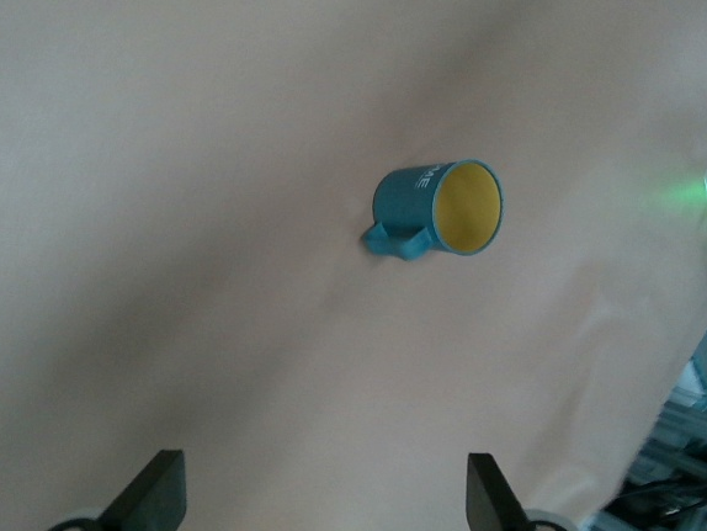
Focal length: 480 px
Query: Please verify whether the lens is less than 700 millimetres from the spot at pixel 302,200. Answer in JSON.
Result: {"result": true}
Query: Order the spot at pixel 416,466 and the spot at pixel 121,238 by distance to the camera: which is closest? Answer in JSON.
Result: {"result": "spot at pixel 121,238"}
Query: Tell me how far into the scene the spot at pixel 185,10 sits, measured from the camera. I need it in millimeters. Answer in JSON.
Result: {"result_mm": 366}
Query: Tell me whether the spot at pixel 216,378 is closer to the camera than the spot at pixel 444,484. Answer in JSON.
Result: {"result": true}
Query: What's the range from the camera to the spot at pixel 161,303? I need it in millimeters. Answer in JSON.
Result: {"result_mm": 382}
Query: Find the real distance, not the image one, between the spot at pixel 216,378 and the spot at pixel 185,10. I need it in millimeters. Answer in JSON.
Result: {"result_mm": 295}
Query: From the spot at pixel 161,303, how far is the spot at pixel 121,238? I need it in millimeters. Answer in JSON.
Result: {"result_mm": 59}
